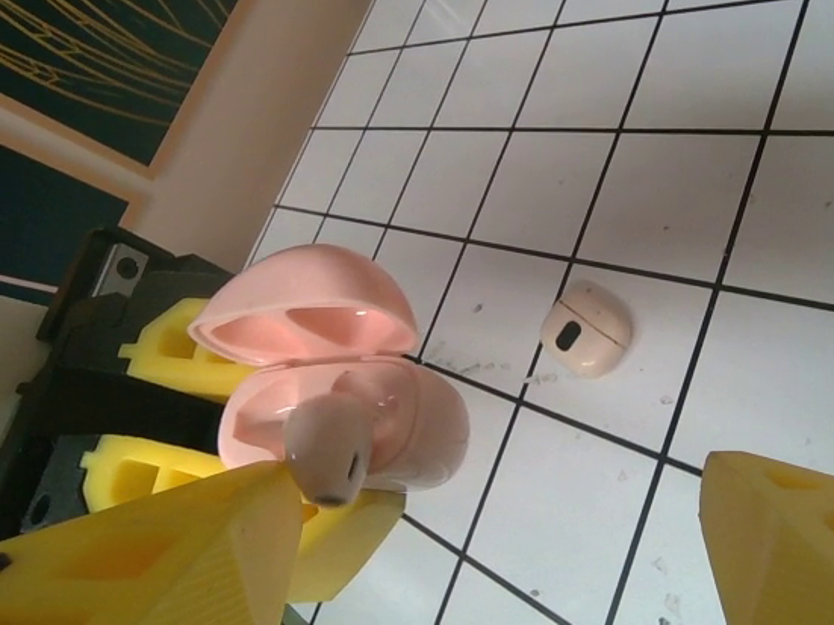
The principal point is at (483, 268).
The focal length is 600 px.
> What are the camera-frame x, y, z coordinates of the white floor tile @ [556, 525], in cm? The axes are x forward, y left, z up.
[33.9, -4.1, -14.7]
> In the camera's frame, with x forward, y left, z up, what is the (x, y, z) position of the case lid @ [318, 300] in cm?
[9.7, 2.7, -0.5]
